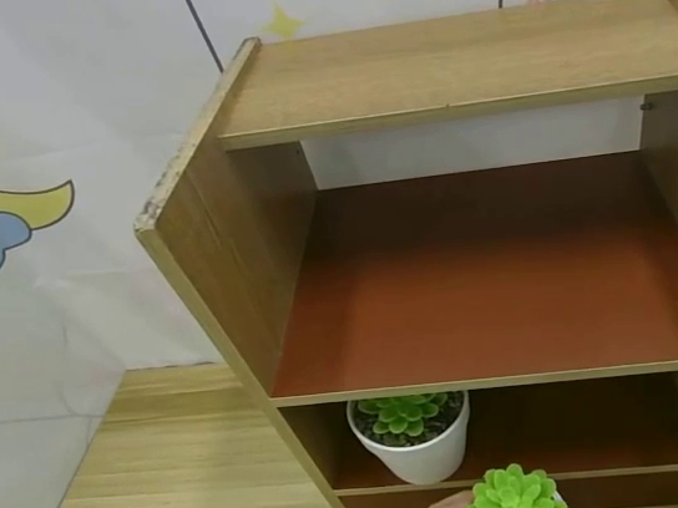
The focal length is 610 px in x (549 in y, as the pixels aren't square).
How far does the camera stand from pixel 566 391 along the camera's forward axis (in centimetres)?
57.4

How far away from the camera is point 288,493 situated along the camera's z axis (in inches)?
23.81

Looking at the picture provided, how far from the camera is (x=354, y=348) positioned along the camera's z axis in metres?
0.421

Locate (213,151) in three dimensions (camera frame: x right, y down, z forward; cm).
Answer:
(-7.2, -6.7, 38.4)

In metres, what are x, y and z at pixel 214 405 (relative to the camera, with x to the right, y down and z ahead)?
(-0.142, 0.196, 0.728)

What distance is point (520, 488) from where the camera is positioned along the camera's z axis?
384 millimetres

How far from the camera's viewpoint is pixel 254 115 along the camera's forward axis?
401mm

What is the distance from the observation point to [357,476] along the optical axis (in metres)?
0.505

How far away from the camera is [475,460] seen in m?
0.580

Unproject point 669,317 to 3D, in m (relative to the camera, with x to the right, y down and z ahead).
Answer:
(0.215, 0.046, 0.371)

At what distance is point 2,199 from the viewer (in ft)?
2.090

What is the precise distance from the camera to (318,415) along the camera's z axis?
49.0cm

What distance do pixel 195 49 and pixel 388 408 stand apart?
0.345 m
